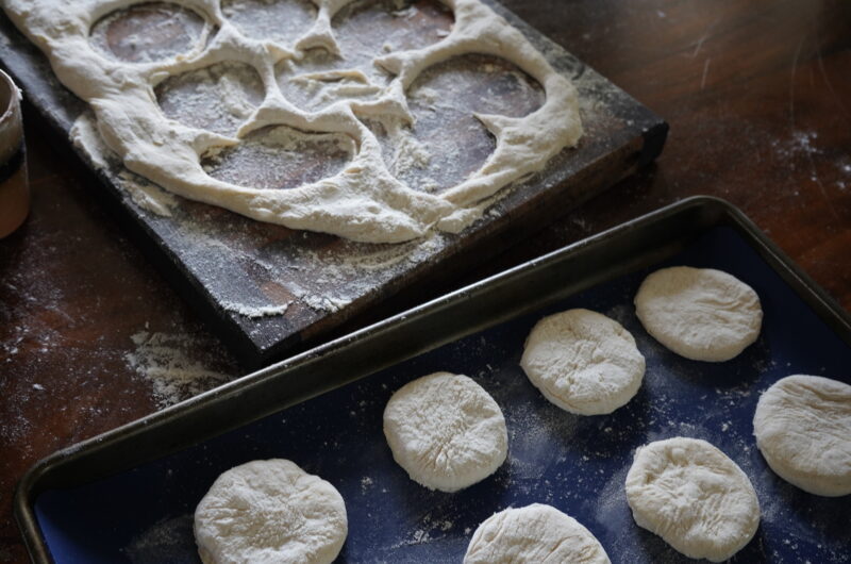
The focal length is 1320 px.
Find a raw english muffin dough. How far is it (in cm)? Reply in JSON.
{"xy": [533, 538], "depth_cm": 73.7}
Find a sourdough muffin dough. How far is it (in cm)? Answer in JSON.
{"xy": [270, 516], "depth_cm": 74.0}
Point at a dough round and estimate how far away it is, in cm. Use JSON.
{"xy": [693, 498], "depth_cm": 76.7}
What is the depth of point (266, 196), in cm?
86.4
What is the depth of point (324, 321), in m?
0.812
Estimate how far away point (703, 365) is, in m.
0.841
